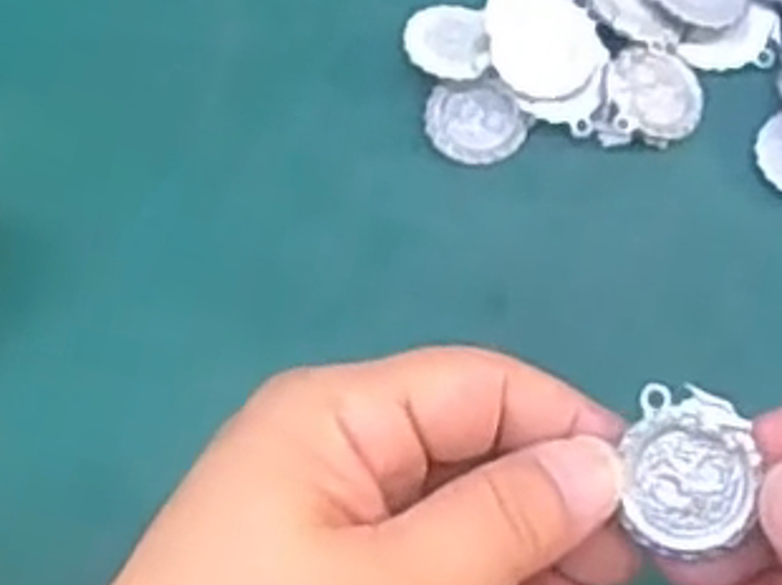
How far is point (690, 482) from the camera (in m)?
0.259
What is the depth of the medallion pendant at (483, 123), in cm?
38.2
